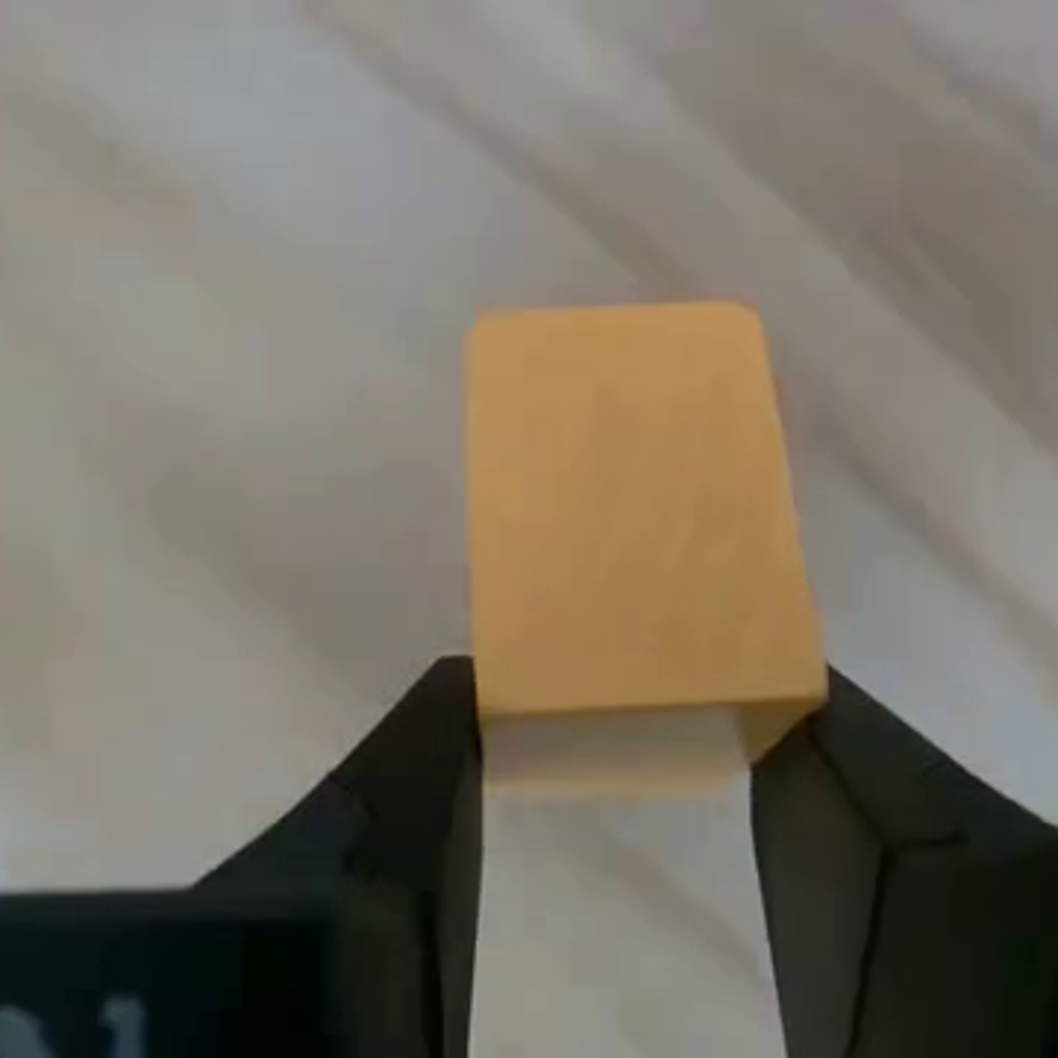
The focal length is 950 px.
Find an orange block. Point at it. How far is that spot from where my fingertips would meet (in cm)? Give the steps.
Where the fingertips would meet: at (583, 696), depth: about 10.9 cm
Orange block: at (639, 515), depth: about 8.7 cm
Forward = object depth - fingertip depth = 8.7 - 10.9 = -2.2 cm
Right of the fingertips: about 0.3 cm
Down from the fingertips: about -2.0 cm
Total distance = sqrt(forward^2 + right^2 + down^2) = sqrt((-2.2)^2 + 0.3^2 + (-2.0)^2) = 3.0 cm
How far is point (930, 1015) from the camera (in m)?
0.054
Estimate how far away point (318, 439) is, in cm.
12.3
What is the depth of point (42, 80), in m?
0.112
